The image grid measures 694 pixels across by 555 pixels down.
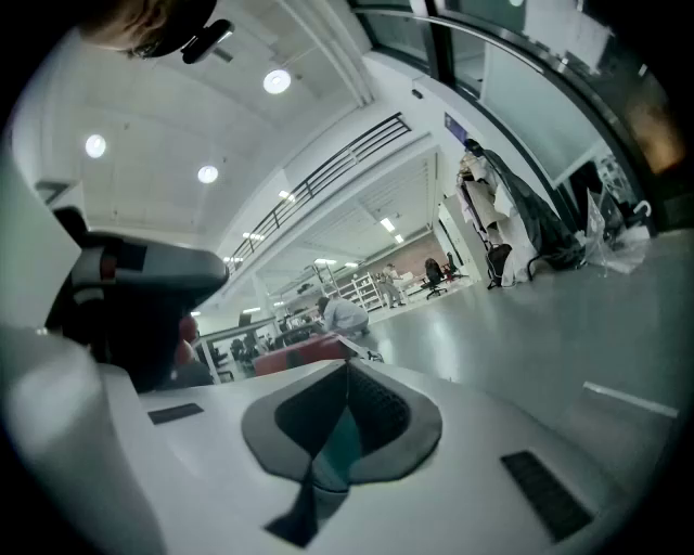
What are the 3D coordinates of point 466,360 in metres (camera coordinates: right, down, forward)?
(0.570, 0.396, 0.636)

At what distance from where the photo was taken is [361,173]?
2858 mm

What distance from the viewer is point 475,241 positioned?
2504 mm

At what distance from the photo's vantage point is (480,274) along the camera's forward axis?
2523 mm

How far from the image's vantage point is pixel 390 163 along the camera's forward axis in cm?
265.1

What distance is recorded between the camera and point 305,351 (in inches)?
12.05

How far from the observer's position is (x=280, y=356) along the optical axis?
29.7 centimetres

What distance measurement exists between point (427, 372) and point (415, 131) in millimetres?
3703

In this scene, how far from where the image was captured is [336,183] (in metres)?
3.01

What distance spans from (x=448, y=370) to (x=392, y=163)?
3285 millimetres

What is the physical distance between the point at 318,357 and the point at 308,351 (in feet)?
0.07

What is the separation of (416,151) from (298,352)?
354.5 cm

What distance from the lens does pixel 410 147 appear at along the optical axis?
2.47m

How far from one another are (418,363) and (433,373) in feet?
0.54

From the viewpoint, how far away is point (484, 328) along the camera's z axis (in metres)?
0.83

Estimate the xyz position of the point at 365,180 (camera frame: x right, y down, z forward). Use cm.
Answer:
(34.7, -188.0, 287.4)

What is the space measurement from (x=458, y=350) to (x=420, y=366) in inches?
9.13

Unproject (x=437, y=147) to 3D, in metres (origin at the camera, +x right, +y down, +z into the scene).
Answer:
(1.662, -2.417, 2.343)
